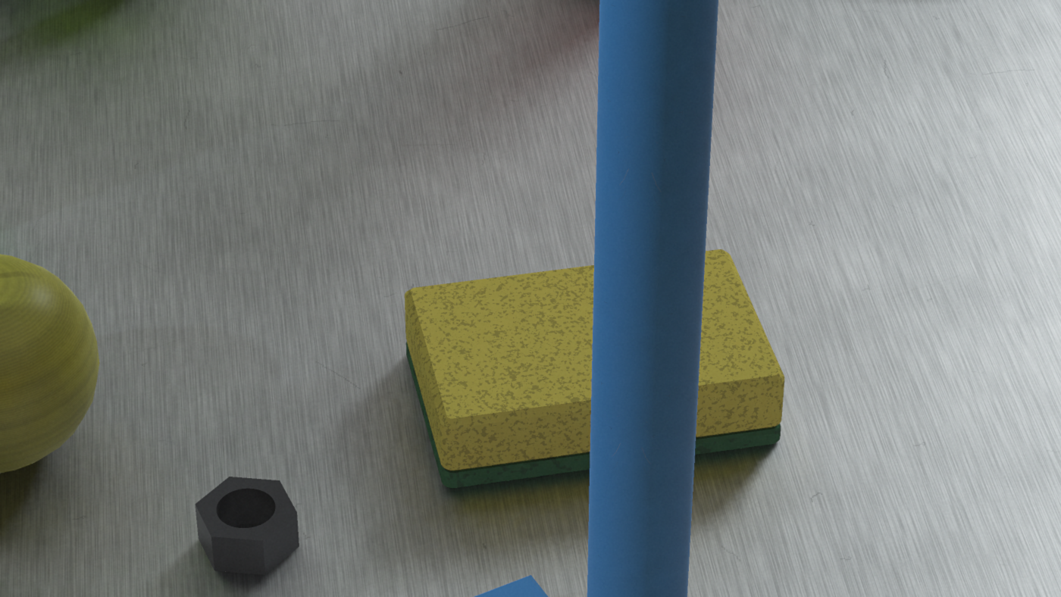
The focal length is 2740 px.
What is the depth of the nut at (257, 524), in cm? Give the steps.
True span ~ 2.8 cm
Edge pixels: (197, 529), (297, 522)
Span in the image = sqrt((297 - 197)**2 + (529 - 522)**2) = 100 px
Depth = focal length * true span / span in the image = 2740 * 2.8 / 100 = 76.7 cm
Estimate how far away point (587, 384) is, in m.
0.807
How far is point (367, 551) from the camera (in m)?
0.788
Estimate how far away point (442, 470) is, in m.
0.807
